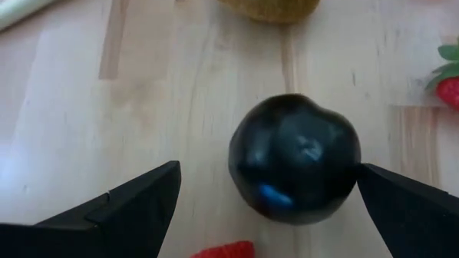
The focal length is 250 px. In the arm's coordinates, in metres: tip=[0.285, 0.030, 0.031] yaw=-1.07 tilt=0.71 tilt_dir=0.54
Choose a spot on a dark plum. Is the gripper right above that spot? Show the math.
Dark plum: pixel (295, 159)
Going straight down, the gripper lands at: (270, 172)
Gap right in the image ≈ 0.008 m
Gap up in the image ≈ -0.001 m
Image right, in the arm's axes = (cos(yaw), sin(yaw)) = (cos(-1.07), sin(-1.07)) = (0.480, -0.877)
Image up, in the arm's axes = (-sin(yaw), cos(yaw)) = (0.877, 0.480)
Move = gap right * image right + gap up * image up = 0.008 * (0.480, -0.877) + (-0.001) * (0.877, 0.480) = (0.003, -0.007) m
Goal = tip + move = (0.285, 0.030) + (0.003, -0.007) = (0.288, 0.023) m
Distance to move = sqrt(0.003^2 + (-0.007)^2) = 0.008 m
Lined up (within 0.02 m)? 0.008 < 0.02, so yes
